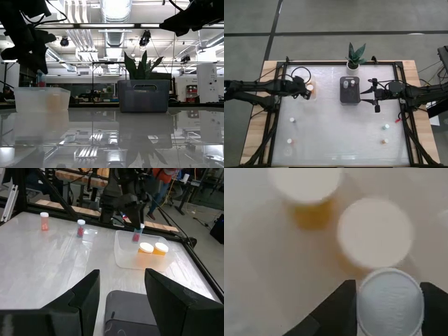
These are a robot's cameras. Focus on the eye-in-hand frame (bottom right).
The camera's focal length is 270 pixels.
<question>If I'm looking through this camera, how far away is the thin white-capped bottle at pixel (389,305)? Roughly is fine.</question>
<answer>104 mm.</answer>
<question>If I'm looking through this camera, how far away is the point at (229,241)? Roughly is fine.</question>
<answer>241 mm.</answer>
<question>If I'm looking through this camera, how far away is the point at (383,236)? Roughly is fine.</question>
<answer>179 mm.</answer>
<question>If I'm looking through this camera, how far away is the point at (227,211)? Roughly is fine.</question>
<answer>247 mm.</answer>
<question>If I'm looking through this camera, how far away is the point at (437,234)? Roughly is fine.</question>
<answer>248 mm.</answer>
